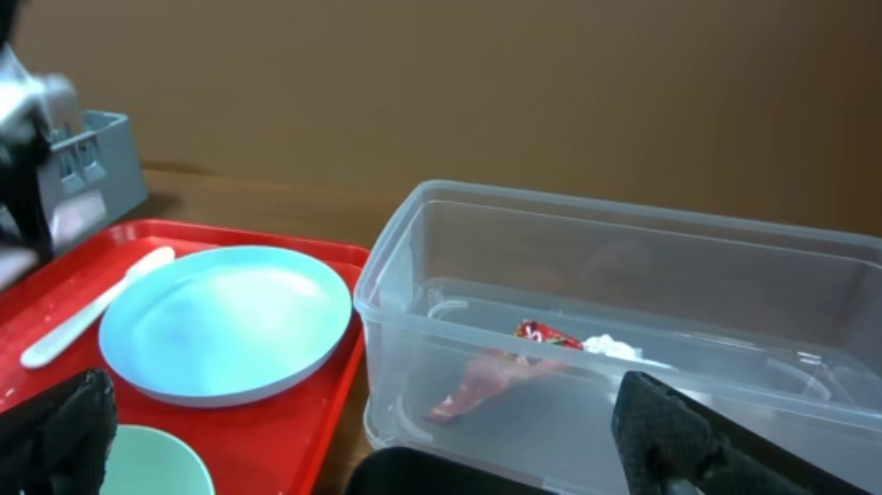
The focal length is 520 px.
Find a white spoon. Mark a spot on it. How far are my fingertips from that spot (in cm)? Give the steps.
Where the fingertips would meet: at (363, 395), depth ≈ 9.5 cm
White spoon: at (45, 349), depth ≈ 37.0 cm
Forward = object depth − fingertip depth = 37.0 − 9.5 = 27.5 cm
Right of the fingertips ≈ -22.8 cm
Down from the fingertips ≈ 7.0 cm
Straight-line distance = √(forward² + right² + down²) = √(27.5² + (-22.8)² + 7.0²) = 36.4 cm
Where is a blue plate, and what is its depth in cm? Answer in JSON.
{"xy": [225, 327], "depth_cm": 39.7}
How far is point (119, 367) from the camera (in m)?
0.342
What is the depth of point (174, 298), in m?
0.430
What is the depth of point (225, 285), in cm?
44.7
